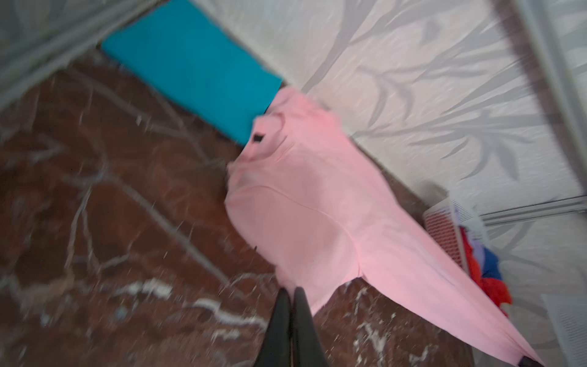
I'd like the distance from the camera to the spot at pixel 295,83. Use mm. 557 millimetres.
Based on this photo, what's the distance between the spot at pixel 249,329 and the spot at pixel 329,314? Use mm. 156 millimetres.
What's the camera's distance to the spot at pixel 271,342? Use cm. 6.4 centimetres.
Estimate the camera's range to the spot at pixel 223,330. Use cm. 27.2 centimetres.
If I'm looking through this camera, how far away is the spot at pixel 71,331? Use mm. 199 millimetres.
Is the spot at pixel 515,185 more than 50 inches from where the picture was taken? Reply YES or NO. NO.
